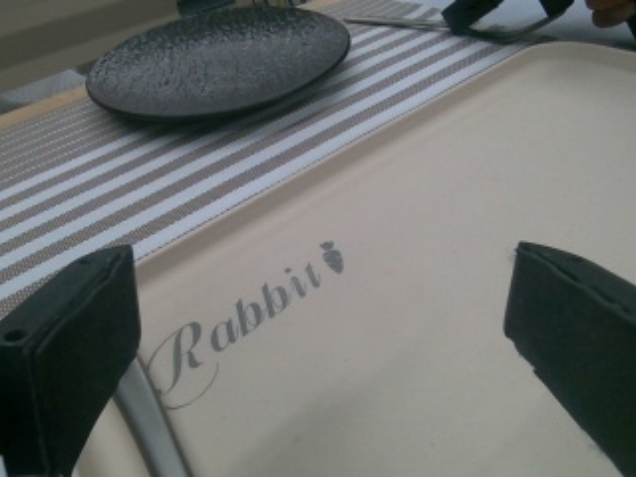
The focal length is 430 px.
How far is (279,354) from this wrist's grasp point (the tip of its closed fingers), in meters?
0.063

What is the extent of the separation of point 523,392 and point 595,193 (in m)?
0.119

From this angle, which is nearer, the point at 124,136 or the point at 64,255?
the point at 64,255

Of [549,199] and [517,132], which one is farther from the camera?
[517,132]

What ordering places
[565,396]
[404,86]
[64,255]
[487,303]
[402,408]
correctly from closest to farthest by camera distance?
[565,396] < [402,408] < [487,303] < [64,255] < [404,86]

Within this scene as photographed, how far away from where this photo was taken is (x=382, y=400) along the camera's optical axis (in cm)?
15.0

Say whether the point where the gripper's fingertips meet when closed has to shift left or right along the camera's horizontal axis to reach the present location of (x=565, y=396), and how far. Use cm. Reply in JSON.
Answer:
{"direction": "right", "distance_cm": 4.8}

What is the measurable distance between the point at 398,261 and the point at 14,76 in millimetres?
1382

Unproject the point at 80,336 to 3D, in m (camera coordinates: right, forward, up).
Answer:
(-0.039, 0.068, -0.016)

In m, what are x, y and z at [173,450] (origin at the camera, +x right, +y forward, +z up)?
(-0.048, 0.138, -0.070)

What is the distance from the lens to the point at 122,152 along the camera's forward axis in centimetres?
28.1

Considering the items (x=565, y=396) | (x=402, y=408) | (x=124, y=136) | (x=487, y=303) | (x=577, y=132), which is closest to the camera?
(x=565, y=396)

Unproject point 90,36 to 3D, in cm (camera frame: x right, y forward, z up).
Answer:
(-67.7, 121.7, 60.1)

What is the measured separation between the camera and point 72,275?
76 mm

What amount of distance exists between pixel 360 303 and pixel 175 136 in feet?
0.614

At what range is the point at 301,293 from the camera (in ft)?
0.604

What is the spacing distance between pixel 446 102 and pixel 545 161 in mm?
71

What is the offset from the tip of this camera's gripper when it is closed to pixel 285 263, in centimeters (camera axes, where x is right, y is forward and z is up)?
(-1.4, 8.3, -0.4)

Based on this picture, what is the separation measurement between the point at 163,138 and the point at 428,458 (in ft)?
0.817

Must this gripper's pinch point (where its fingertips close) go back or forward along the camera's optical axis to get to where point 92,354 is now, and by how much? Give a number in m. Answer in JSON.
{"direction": "back", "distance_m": 0.042}

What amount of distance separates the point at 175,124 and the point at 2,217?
0.416 ft

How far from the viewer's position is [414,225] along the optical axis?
21.0 cm

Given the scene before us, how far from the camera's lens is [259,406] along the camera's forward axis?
149 mm

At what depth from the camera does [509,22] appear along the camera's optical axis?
1.273ft

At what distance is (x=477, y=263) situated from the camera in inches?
7.53

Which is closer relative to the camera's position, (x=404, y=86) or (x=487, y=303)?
(x=487, y=303)

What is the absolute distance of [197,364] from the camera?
0.162 metres
